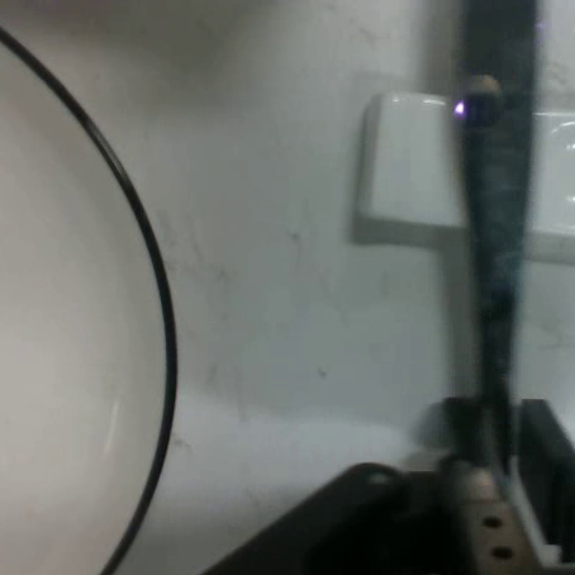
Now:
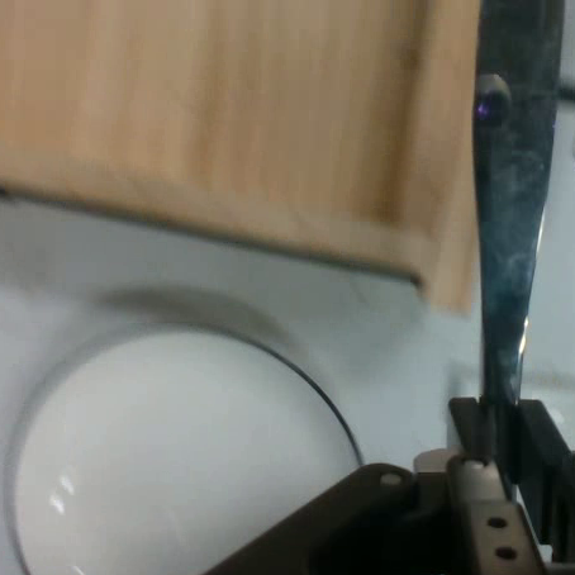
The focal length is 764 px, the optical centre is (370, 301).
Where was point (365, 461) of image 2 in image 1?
[174, 286]
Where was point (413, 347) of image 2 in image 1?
[268, 46]
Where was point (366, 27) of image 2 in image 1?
out of view
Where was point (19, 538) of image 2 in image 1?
out of view
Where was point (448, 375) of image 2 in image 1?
[342, 107]
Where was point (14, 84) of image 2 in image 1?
out of view
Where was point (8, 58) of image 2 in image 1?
out of view
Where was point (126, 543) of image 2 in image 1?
out of view
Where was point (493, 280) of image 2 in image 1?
moved
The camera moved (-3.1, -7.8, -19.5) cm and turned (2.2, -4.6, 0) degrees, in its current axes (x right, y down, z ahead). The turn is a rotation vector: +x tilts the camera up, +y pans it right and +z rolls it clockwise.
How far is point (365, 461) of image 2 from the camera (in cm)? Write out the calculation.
Same point in image 1: (174, 286)
Lens distortion: small
Without the rotation = (174, 286) rotated by (-2.2, 4.6, 0) degrees = (238, 315)
Disparity in y = 315 - 461 = -146 px
Pixels from centre = 315 - 301 = 14 px
Depth = (focal length * move down - pixels from centre * move ahead) / disparity = (764 * (-7.8) - 14 * (-19.5)) / (-146) = (-5959.2 - (-273)) / (-146) = -5686.2 / (-146) = 38.9 cm
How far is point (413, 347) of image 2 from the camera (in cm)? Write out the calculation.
Same point in image 1: (268, 46)
Lens distortion: small
Without the rotation = (268, 46) rotated by (-2.2, 4.6, 0) degrees = (331, 80)
Disparity in y = 80 - 347 = -267 px
Pixels from centre = 80 - 301 = -221 px
Depth = (focal length * move down - pixels from centre * move ahead) / disparity = (764 * (-7.8) - (-221) * (-19.5)) / (-267) = (-5959.2 - 4309.5) / (-267) = -10268.7 / (-267) = 38.5 cm
